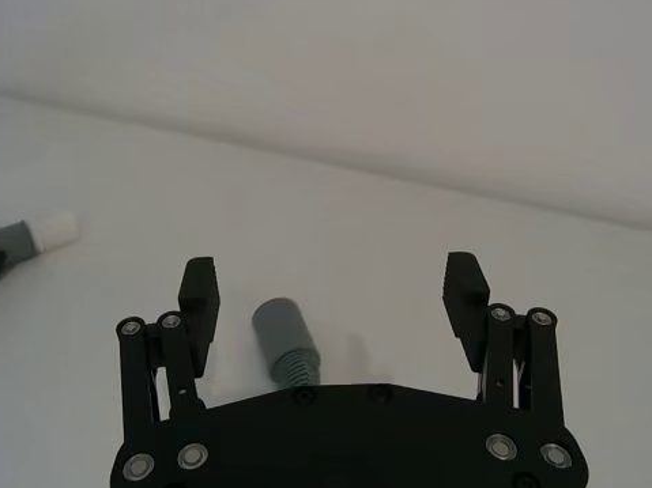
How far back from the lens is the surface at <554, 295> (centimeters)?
About 34 cm

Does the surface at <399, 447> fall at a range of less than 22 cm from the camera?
Yes

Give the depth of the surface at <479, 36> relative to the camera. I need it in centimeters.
About 34 cm

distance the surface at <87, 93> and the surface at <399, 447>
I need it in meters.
About 0.49 m

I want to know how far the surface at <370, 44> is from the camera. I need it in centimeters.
About 37 cm

